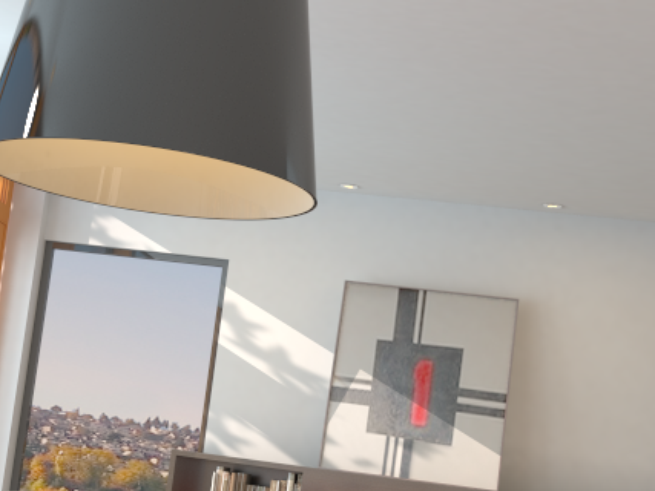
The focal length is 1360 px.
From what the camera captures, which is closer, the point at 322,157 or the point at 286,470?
the point at 322,157

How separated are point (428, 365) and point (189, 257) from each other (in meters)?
1.94

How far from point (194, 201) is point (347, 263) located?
729cm

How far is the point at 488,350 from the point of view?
9.39 m

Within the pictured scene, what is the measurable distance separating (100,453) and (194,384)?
2.81 ft

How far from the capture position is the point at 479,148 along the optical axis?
26.7 ft

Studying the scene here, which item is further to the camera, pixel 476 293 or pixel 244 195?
pixel 476 293

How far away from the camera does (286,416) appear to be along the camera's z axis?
9630 millimetres

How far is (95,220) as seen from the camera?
1001cm

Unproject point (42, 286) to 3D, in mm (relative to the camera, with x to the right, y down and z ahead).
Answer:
(-2124, 300, 10007)

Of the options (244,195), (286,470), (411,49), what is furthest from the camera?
(286,470)

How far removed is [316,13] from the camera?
607 cm

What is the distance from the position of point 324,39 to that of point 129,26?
4.47m

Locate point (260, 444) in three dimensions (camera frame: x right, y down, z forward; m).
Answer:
(-0.48, 1.41, 9.61)

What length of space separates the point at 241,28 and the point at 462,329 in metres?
7.51

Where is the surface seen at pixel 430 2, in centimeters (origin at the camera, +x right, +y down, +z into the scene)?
(42, -101, 579)

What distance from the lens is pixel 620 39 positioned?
236 inches

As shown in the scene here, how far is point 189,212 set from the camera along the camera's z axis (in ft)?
8.22

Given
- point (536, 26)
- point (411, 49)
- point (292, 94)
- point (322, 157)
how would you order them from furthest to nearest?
point (322, 157) > point (411, 49) > point (536, 26) > point (292, 94)

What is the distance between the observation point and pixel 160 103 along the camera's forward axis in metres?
1.98

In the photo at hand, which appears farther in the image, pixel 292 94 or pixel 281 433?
pixel 281 433

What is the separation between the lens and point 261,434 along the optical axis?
963 cm

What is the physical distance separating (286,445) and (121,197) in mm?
7255
